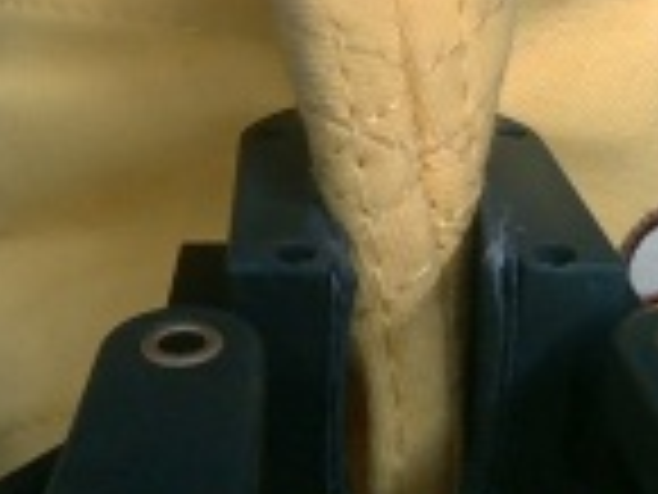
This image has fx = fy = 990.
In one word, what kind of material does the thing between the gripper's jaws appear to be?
Fabric

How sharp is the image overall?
Blurry and low resolution

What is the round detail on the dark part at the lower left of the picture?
It is a metal-rimmed hole in the dark gripper part.

Has point (524, 292) got more than 4 inches of space between it and the camera?
no

How far is the spot near (397, 70) from me, looking through this camera (inches)?
3.5 inches

